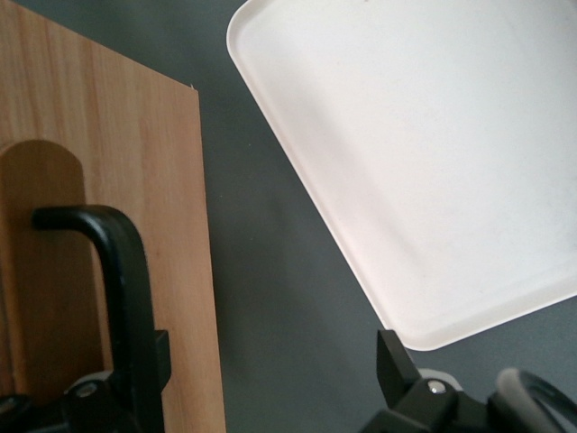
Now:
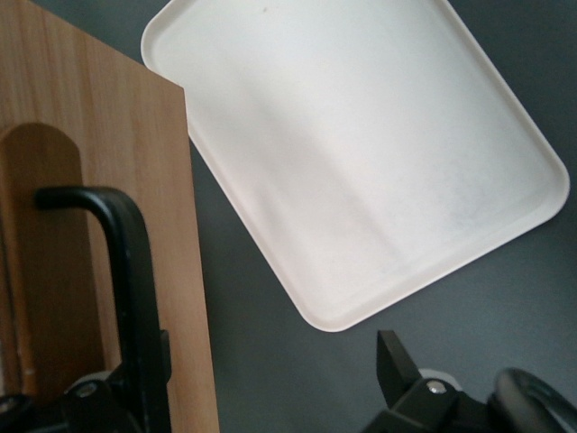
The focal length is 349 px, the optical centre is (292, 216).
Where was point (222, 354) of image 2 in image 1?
[292, 363]
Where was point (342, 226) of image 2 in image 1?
[438, 240]
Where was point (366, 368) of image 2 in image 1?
hidden
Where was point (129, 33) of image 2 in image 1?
[213, 22]
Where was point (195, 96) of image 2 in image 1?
[282, 92]
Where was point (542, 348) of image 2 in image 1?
out of view
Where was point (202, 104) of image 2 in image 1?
[289, 100]
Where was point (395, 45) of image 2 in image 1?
[518, 43]
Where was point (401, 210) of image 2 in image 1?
[509, 227]
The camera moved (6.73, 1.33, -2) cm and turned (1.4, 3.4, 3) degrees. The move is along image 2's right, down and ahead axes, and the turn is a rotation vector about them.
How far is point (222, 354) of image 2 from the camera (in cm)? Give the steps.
Same point in image 1: (292, 363)
Lens distortion: small
Corrected for the turn = (292, 363) rotated by (-1.4, -3.4, -3) degrees = (279, 374)
Disparity in x = 279 - 222 = 57 px
Pixels from centre = 279 - 292 = -13 px
Depth = (focal length · move right - pixels from centre · move ahead) / disparity = (349 · 6.73 - (-13) · (-2)) / 57 = (2348.77 - 26) / 57 = 2322.77 / 57 = 40.8 cm
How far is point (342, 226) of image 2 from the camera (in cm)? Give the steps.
Same point in image 1: (438, 240)
Lens distortion: small
Corrected for the turn = (438, 240) rotated by (-1.4, -3.4, -3) degrees = (416, 241)
Disparity in x = 416 - 342 = 74 px
Pixels from centre = 416 - 292 = 124 px
Depth = (focal length · move right - pixels from centre · move ahead) / disparity = (349 · 6.73 - 124 · (-2)) / 74 = (2348.77 - (-248)) / 74 = 2596.77 / 74 = 35.1 cm
